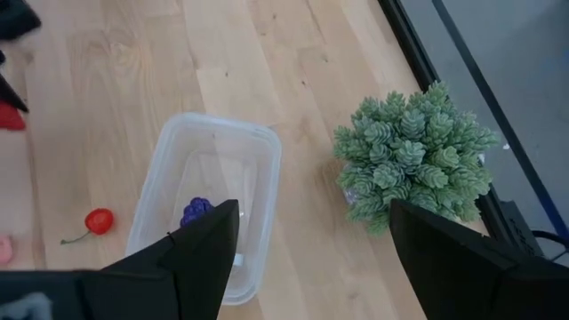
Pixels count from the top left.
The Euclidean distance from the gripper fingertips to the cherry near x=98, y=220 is 26 centimetres.
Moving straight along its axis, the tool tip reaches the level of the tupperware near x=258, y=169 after 22 centimetres.
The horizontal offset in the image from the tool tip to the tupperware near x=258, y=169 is 4 centimetres to the left.
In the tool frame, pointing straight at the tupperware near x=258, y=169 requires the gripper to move down.
